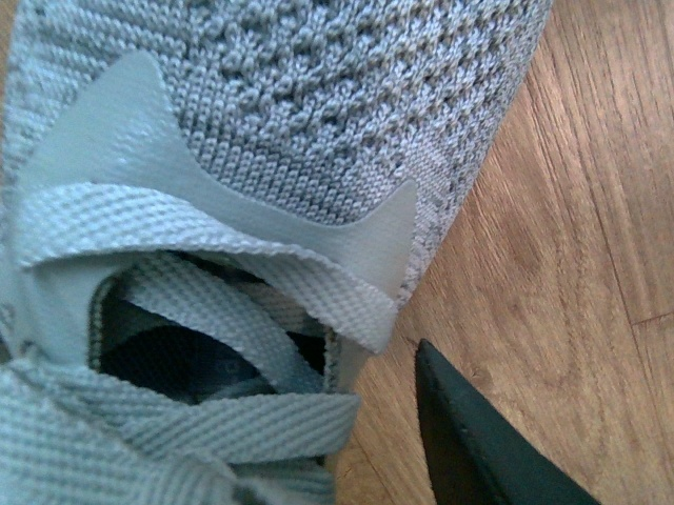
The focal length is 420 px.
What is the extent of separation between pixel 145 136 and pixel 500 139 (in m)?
0.10

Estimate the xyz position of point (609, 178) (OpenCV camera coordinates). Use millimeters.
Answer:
(84, -24, 128)

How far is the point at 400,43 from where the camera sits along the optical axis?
67mm

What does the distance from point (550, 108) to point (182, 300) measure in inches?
4.55

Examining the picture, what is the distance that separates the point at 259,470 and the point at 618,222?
0.13m

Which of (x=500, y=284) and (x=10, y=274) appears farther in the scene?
(x=500, y=284)

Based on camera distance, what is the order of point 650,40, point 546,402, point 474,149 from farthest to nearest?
1. point 546,402
2. point 650,40
3. point 474,149

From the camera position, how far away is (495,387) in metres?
0.15

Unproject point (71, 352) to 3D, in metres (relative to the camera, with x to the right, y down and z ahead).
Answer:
(-0.040, 0.014, 0.062)

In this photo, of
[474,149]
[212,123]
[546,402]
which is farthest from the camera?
[546,402]

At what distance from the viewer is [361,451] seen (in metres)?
0.17

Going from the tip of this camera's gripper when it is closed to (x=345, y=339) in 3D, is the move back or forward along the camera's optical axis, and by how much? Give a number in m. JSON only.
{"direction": "back", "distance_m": 0.026}

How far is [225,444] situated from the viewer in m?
0.06

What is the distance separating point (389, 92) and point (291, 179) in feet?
0.07

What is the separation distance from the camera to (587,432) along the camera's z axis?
6.22 inches

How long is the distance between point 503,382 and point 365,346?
99 millimetres

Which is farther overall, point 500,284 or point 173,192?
point 500,284

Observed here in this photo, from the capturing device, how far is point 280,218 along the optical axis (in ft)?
0.22

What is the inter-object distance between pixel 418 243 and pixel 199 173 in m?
0.04

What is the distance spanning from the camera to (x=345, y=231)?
0.233ft

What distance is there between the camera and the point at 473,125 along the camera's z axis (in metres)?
0.08

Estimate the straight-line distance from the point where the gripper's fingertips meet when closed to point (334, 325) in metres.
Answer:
0.03

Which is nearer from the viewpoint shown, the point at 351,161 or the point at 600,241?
the point at 351,161

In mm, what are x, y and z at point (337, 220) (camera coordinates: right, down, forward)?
(0, -6, 70)

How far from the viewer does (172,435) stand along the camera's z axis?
6.2 centimetres

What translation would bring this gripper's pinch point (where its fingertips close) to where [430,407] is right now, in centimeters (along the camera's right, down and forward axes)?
(1.1, 0.8, -1.5)

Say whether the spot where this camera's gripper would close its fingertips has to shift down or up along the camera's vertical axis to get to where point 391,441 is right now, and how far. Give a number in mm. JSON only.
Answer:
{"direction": "down", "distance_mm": 50}
